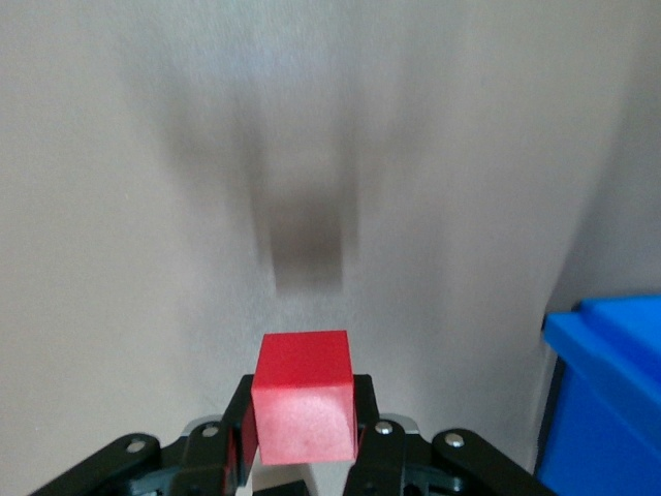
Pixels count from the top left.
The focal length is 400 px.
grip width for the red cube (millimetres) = 35
